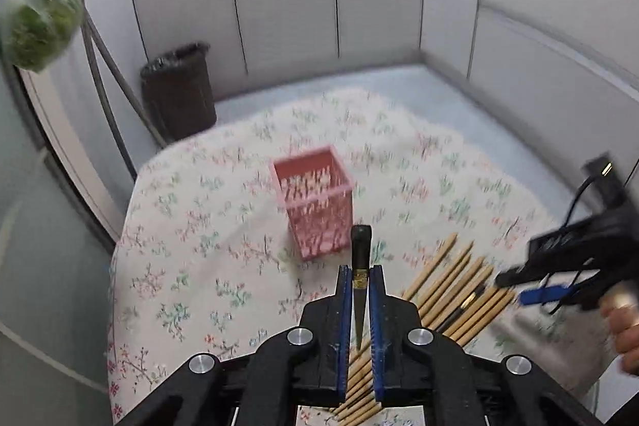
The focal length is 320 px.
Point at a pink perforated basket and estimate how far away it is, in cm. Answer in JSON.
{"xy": [314, 212], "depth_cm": 31.2}
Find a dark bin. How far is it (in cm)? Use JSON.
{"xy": [179, 94], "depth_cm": 90.4}
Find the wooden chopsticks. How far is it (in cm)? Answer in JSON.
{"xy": [455, 289], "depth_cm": 33.1}
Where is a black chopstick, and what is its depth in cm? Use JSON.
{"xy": [361, 253], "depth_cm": 12.2}
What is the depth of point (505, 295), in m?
0.322
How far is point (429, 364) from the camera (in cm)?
7.4
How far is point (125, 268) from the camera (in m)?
0.338
